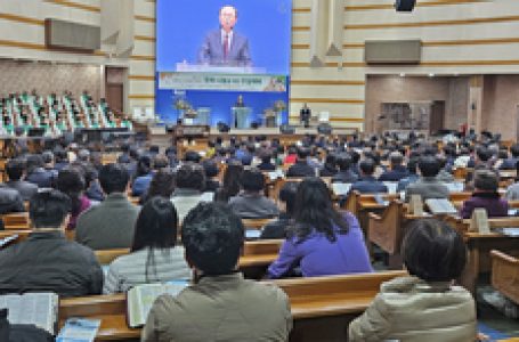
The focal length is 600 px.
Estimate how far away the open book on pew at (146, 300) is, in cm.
262.5
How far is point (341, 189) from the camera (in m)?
6.844
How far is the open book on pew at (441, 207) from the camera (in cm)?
567.2
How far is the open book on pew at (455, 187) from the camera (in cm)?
747.7
